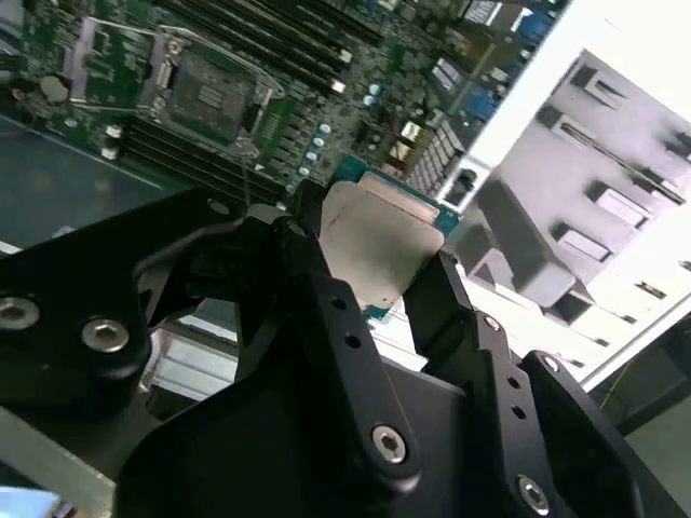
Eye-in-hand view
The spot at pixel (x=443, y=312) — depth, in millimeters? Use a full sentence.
Measured from the camera, the spot at pixel (x=443, y=312) is 134 millimeters away.
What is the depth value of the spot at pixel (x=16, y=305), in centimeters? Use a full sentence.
From the viewpoint of this photo, the spot at pixel (x=16, y=305) is 6 centimeters away.
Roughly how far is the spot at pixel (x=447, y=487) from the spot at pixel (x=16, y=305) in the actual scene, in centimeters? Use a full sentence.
The real-world distance between the spot at pixel (x=447, y=487) and the spot at pixel (x=16, y=305) is approximately 7 centimeters.
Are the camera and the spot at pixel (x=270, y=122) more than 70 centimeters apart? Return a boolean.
False
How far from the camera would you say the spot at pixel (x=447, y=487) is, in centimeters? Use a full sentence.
The spot at pixel (x=447, y=487) lies at roughly 7 centimeters from the camera.
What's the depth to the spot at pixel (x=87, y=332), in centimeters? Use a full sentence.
The range from the camera to the spot at pixel (x=87, y=332) is 6 centimeters.
